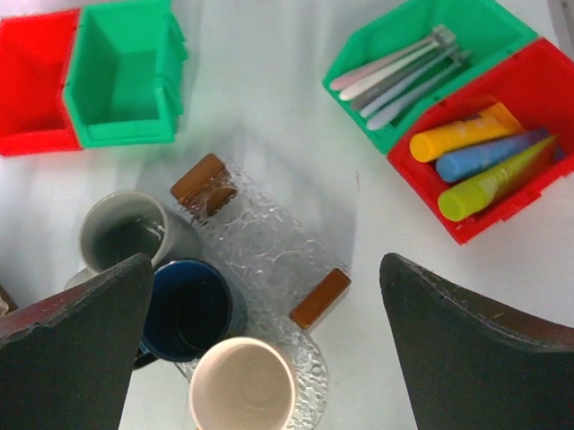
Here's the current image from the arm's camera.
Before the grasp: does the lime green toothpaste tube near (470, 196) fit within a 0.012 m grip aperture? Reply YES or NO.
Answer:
NO
